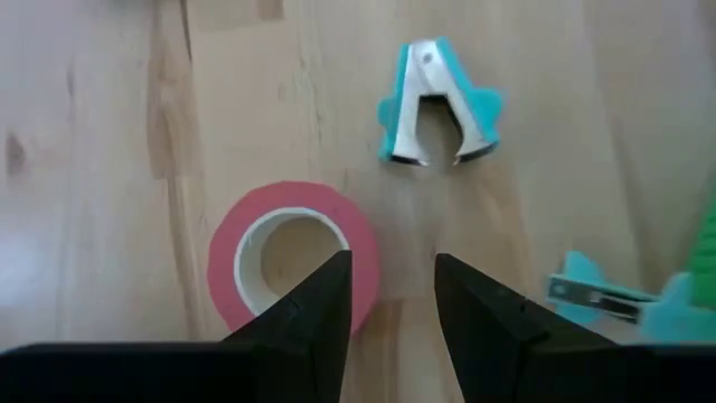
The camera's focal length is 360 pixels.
Question: Would the gripper's fingertips need to travel more than 7 inches in a straight line to reach the teal staple remover located at <424, 69>?
[A] No
[B] Yes
Answer: [A] No

Question: Is the teal staple remover located at <424, 69> to the right of the pink tape roll located at <293, 260> or to the left of it, in the image?
[A] left
[B] right
Answer: [B] right

Question: Looking at this image, if the gripper moves 0.69 inches forward, will the fingertips travel beyond the pink tape roll located at <293, 260>?
[A] No
[B] Yes
Answer: [A] No

Question: To get the pink tape roll located at <293, 260> to the teal staple remover located at <424, 69>, which way does it have to go in the frame: down or up?
[A] down
[B] up
Answer: [B] up

